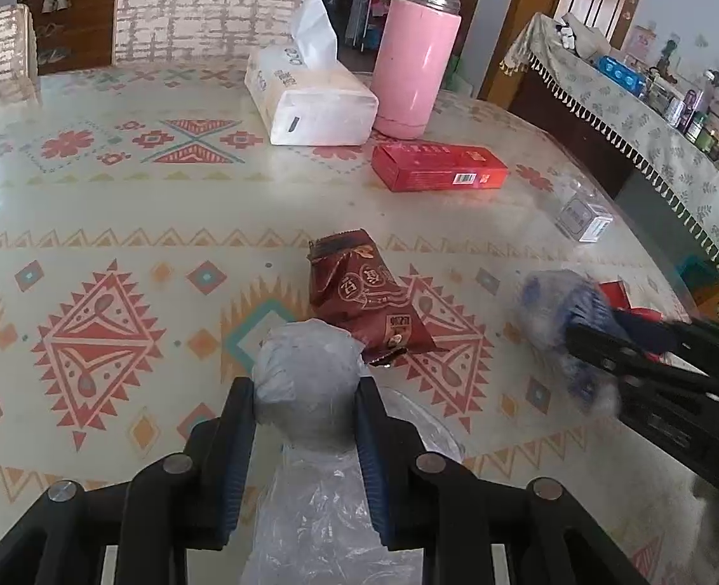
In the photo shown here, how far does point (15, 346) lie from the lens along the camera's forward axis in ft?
0.468

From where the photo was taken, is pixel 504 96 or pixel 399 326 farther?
pixel 504 96

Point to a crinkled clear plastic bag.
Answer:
(327, 552)

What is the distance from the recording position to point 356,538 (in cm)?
11.7

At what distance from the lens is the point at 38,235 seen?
7.51 inches

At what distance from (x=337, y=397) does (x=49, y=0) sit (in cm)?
360.9

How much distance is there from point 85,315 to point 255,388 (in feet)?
0.427

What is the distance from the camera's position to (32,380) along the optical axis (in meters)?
0.137

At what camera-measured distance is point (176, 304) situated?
19.1 centimetres

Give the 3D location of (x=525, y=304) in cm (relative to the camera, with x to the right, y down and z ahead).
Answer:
(10.4, 0.7, 22.9)

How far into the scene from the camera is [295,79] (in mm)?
287

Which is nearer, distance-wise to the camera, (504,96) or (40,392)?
(40,392)

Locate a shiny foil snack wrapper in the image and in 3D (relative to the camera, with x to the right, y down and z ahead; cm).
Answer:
(362,297), at (0.1, 0.3, 18.4)

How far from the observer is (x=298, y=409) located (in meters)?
0.105

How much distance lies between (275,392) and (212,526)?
0.048 meters

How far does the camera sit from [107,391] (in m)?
0.149

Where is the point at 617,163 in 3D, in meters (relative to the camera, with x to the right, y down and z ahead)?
(1.166, -0.550, 1.387)

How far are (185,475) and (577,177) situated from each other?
57.9 centimetres

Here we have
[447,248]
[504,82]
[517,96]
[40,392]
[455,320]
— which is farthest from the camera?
[504,82]
